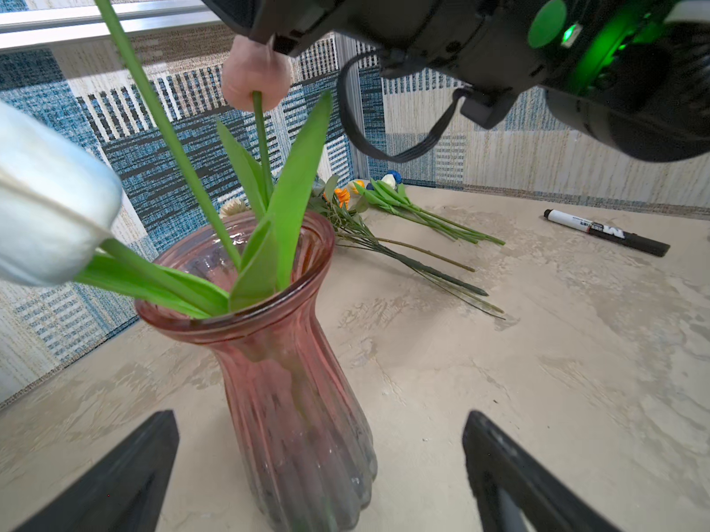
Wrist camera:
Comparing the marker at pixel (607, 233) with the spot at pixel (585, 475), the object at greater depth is the marker at pixel (607, 233).
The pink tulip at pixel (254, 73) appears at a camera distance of one hundred thirty-nine millimetres.
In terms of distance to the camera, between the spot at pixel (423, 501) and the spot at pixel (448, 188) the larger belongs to the spot at pixel (448, 188).
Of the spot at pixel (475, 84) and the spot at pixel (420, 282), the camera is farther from the spot at pixel (420, 282).
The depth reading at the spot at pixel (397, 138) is seven hundred sixty-one millimetres.
